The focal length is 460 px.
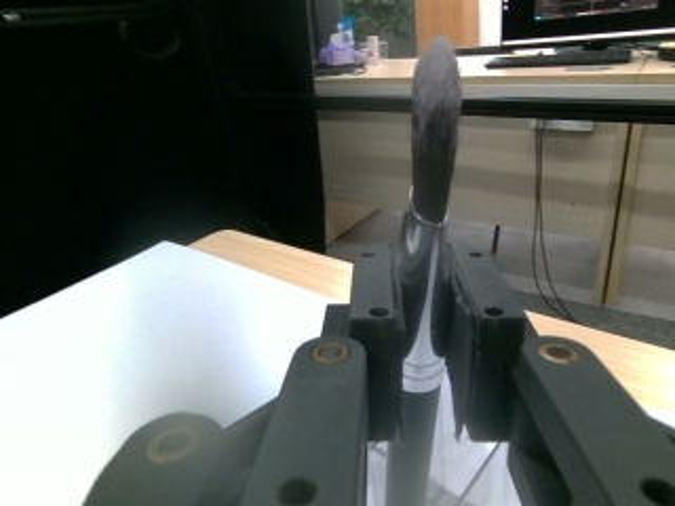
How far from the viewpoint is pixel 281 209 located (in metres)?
1.464

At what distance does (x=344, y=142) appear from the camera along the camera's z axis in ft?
5.729

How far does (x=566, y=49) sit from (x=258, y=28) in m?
0.995

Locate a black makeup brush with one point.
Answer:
(431, 135)

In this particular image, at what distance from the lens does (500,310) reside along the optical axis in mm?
73

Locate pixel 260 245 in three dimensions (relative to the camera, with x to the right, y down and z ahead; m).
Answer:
(-0.112, -0.011, 0.690)

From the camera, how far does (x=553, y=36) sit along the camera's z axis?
1.514 metres

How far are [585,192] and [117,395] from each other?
1.308m

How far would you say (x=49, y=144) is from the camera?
97.7 centimetres

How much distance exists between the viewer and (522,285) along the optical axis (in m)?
1.598

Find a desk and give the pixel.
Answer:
(589, 72)

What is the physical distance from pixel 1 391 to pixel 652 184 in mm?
1414

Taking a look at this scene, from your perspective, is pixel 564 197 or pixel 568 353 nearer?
pixel 568 353

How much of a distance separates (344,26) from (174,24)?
3.352 ft

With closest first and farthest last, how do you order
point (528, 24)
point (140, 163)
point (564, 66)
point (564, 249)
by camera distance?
point (140, 163) → point (564, 66) → point (528, 24) → point (564, 249)

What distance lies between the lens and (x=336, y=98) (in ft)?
4.089

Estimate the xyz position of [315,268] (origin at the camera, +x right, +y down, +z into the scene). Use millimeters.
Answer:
(-27, 21, 606)

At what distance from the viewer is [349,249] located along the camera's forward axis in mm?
2028

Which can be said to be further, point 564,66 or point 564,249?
point 564,249
